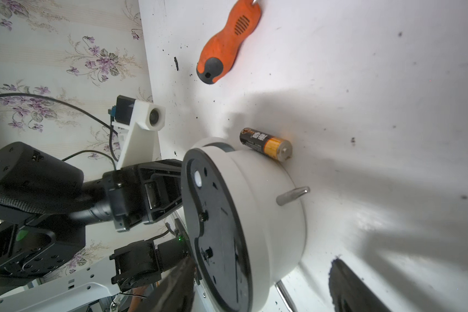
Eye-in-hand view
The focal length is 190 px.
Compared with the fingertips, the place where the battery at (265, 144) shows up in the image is higher.
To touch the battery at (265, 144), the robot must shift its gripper 0cm to the right, 4cm up and 6cm forward.
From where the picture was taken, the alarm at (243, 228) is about 10cm away.
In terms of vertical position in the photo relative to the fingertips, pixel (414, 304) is further down.
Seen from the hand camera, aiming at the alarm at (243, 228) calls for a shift up.
